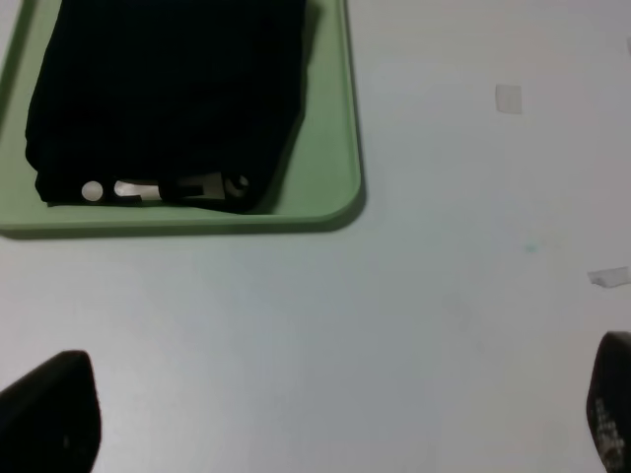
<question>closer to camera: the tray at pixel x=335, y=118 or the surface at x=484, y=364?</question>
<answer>Comparing the tray at pixel x=335, y=118 and the surface at x=484, y=364, the smaller distance from the camera belongs to the surface at x=484, y=364.</answer>
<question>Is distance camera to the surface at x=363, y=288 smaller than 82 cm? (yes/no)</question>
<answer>yes</answer>
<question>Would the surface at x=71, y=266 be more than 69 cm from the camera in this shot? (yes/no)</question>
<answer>no</answer>
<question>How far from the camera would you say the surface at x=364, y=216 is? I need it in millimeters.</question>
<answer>Along the camera's viewing axis, the surface at x=364, y=216 is 396 mm out.</answer>
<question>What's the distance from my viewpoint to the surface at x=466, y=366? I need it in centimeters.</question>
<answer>The camera sees the surface at x=466, y=366 at a depth of 35 cm.</answer>
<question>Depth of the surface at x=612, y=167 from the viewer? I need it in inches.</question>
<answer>From the lens, the surface at x=612, y=167 is about 17 in away.</answer>
